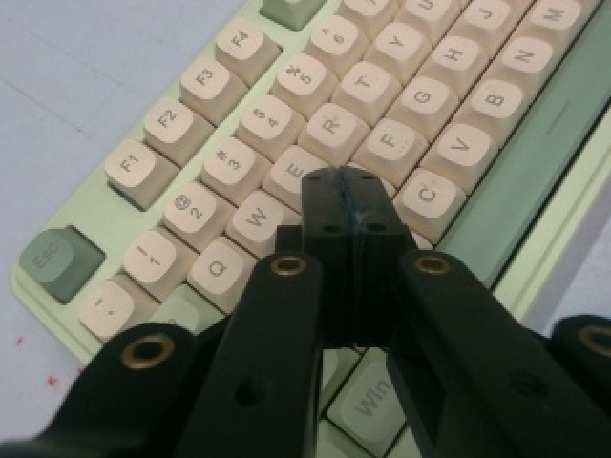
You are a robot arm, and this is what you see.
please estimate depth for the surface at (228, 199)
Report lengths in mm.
132 millimeters
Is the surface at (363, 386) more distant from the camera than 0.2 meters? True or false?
False
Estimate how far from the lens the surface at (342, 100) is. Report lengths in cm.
13.5 centimeters
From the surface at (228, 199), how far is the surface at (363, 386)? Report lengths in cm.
6.9 centimeters
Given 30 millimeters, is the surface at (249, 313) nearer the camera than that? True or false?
False
